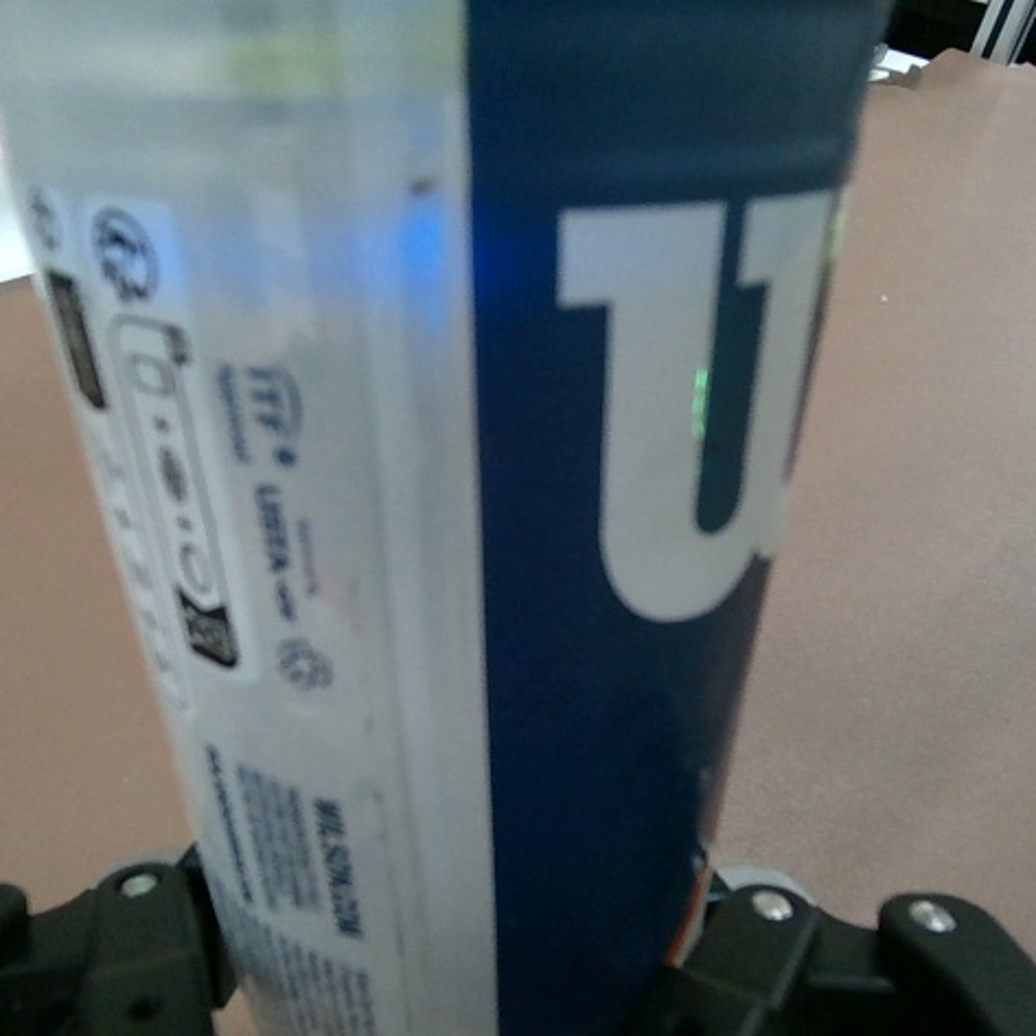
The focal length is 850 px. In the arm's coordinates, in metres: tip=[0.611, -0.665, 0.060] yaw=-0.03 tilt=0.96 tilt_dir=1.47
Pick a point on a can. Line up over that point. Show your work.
Can: pixel (456, 423)
Spot straight below the gripper: (441, 969)
Error right in the image ≈ -0.004 m
Error up in the image ≈ -0.033 m (measured in the arm's xy plane; from this camera angle, the point appears above the landing spot)
Image right, in the arm's axes = (cos(yaw), sin(yaw)) = (cos(-0.03), sin(-0.03)) = (1.000, -0.030)
Image up, in the arm's axes = (-sin(yaw), cos(yaw)) = (0.030, 1.000)
Move = error right × image right + error up × image up = -0.004 × (1.000, -0.030) + (-0.033) × (0.030, 1.000) = (-0.005, -0.033) m
New position = tip + move = (0.611, -0.665) + (-0.005, -0.033) = (0.606, -0.698) m
Distance to move = √((-0.005)² + (-0.033)²) = 0.033 m
Lined up before moving (within 0.02 m)? 0.033 ≥ 0.02, so no
